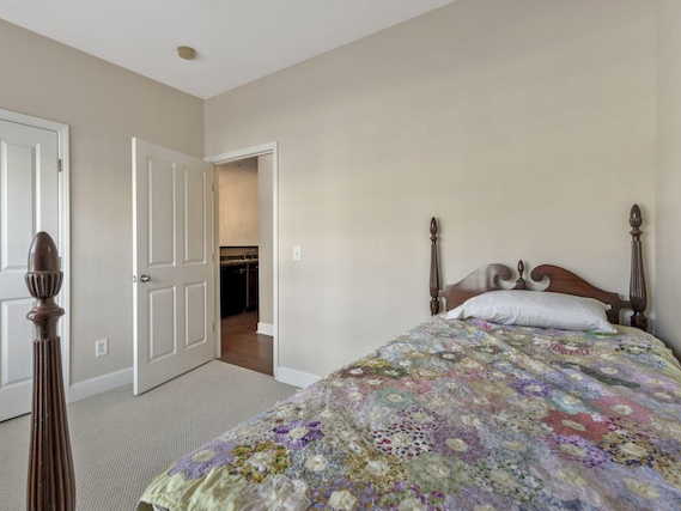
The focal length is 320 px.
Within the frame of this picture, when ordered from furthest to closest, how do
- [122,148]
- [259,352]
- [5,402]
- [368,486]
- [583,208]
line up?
[259,352] → [122,148] → [5,402] → [583,208] → [368,486]

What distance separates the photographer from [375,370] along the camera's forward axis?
1090 mm

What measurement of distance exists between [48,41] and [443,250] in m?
3.21

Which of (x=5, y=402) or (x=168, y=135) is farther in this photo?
(x=168, y=135)

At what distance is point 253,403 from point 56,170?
2.29 metres

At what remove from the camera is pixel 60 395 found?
2.03 ft

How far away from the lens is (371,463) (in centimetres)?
61

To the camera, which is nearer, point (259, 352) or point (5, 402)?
point (5, 402)

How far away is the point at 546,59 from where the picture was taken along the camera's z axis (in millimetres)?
1779

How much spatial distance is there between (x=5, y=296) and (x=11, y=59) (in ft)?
5.34

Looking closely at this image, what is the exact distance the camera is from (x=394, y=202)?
2.25m

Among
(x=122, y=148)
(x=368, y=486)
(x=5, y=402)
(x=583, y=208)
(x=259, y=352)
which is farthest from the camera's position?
(x=259, y=352)

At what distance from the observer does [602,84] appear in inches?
65.5

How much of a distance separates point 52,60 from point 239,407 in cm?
293

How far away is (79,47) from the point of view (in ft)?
7.90

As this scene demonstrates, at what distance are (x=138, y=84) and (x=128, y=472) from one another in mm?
2980

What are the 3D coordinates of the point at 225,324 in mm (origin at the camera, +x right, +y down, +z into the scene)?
(-1721, 1040, 4716)

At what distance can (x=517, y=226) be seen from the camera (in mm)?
1857

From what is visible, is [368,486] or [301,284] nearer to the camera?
[368,486]

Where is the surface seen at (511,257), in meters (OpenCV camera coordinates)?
(0.99, 0.02, 1.87)

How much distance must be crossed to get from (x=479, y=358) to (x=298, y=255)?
5.95 ft

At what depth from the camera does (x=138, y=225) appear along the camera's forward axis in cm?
245

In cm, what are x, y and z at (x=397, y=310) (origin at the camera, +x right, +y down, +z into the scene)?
(40, 39, 226)
